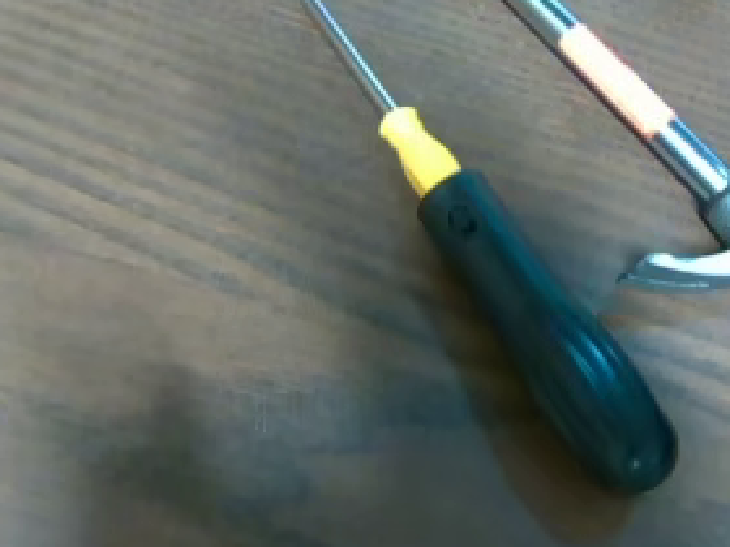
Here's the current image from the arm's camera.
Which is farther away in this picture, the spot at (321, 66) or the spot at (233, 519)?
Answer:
the spot at (321, 66)
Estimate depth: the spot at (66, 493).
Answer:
about 0.172 m
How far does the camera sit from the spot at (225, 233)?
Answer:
about 0.197 m
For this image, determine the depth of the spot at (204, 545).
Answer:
about 0.170 m
